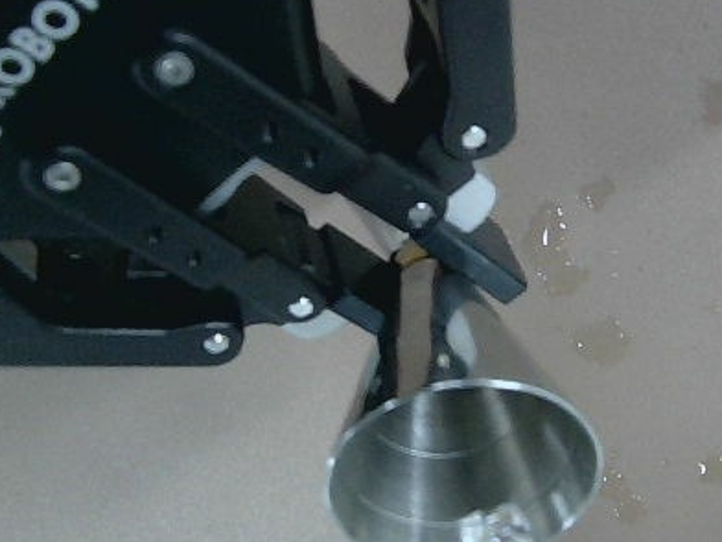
Q1. From the camera, how far is point (393, 500)? Answer in a sentence.
A1. The depth of point (393, 500) is 156 millimetres.

Q2. Point (350, 124) or point (10, 461), which one's closer? Answer in a sentence.
A2. Between point (10, 461) and point (350, 124), the one that comes first in depth is point (350, 124).

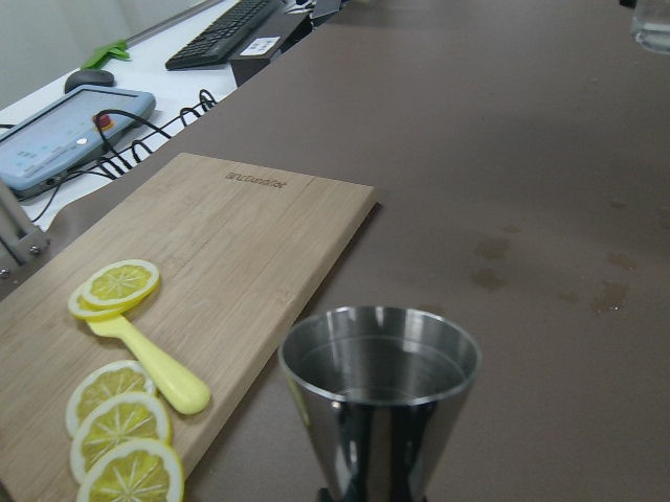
Q3. From the camera, how far is point (335, 332)? Answer in a sentence.
A3. The depth of point (335, 332) is 138 millimetres.

Q4. Point (519, 373) or point (324, 16), which one's closer? Answer in a sentence.
A4. Between point (324, 16) and point (519, 373), the one that comes first in depth is point (519, 373).

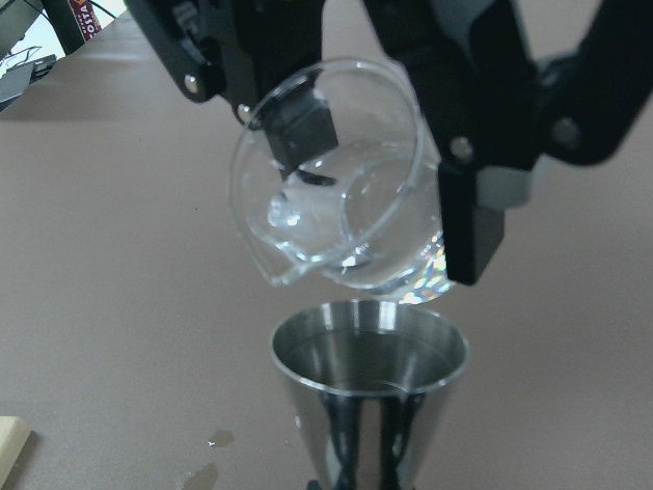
Q5. From the camera, how far is point (352, 91)? Answer in a sentence.
A5. The depth of point (352, 91) is 120 millimetres.

Q6. Point (306, 371) or point (155, 120), which one's closer? Answer in a sentence.
A6. Between point (155, 120) and point (306, 371), the one that comes first in depth is point (306, 371).

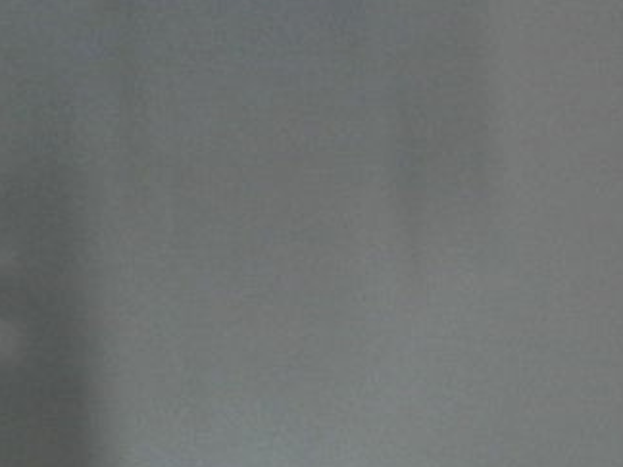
Q7. From the camera, how far is point (445, 141)? Answer in a sentence.
A7. The depth of point (445, 141) is 348 millimetres.

